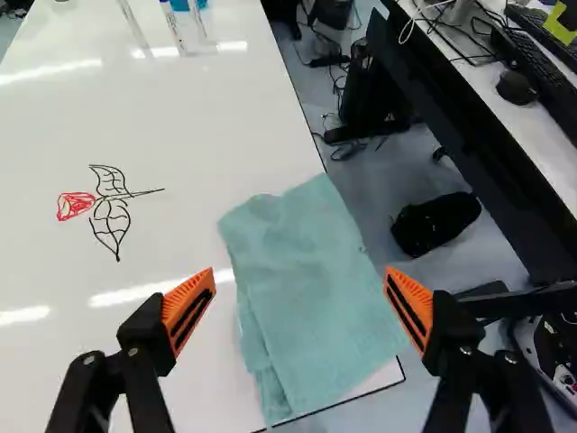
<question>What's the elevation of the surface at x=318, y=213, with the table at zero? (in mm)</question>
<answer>29 millimeters.</answer>
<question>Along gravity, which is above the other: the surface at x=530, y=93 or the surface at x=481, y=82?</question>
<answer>The surface at x=530, y=93.</answer>
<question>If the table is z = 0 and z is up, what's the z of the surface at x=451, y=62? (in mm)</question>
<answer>0 millimeters.</answer>
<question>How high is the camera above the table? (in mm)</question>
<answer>278 millimeters.</answer>
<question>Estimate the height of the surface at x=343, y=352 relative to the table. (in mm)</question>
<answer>23 millimeters.</answer>
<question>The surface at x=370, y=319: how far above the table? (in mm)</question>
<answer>22 millimeters.</answer>
